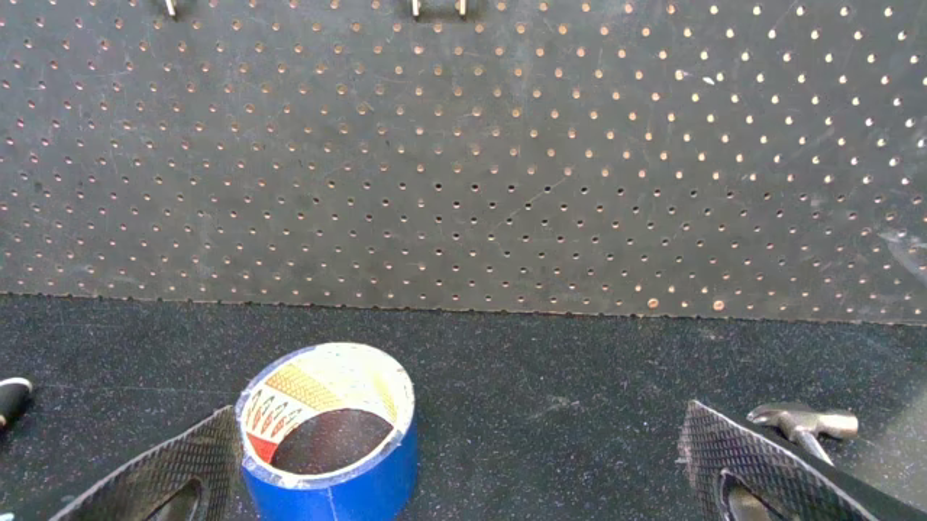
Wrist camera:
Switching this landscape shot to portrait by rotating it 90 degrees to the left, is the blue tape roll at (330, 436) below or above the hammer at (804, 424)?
Below

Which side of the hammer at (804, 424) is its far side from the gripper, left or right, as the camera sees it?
Right

